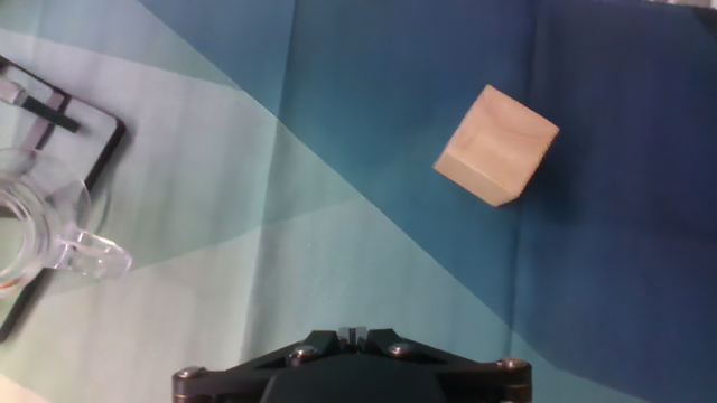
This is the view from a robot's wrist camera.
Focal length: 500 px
Operator: open gripper how much for the tan wooden cube?
1) 4.2 in
2) 2.4 in
3) 0.8 in
4) 1.4 in
Robot: 2) 2.4 in
Operator: Depth reading at the cup rack?
1) 4.4 in
2) 16.0 in
3) 8.4 in
Robot: 2) 16.0 in
